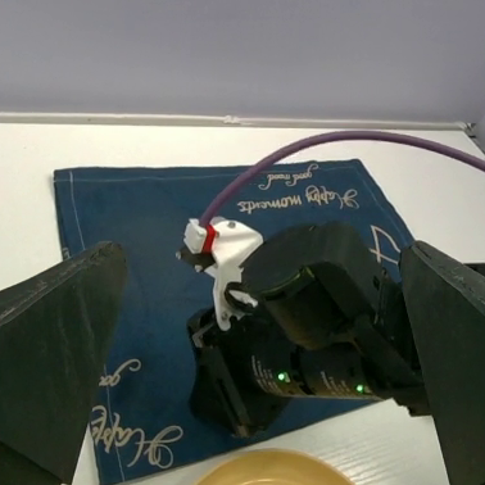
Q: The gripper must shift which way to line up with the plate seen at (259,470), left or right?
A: left
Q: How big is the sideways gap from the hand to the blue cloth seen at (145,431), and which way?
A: 11.1cm to the left
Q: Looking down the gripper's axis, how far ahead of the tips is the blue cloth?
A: 2.8cm
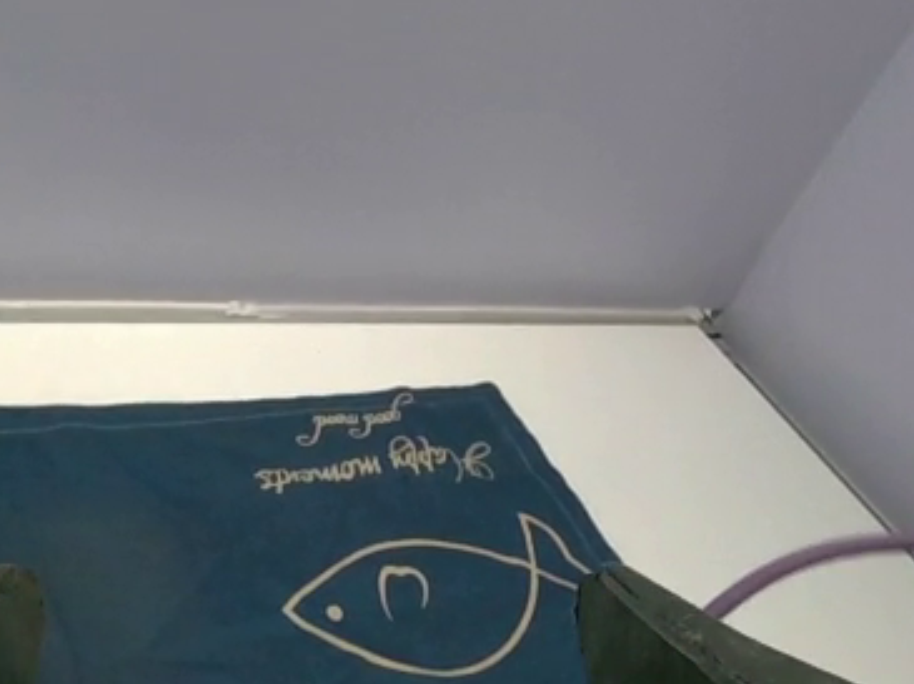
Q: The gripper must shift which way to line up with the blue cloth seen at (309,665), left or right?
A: left
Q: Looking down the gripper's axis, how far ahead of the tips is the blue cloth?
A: 18.3cm
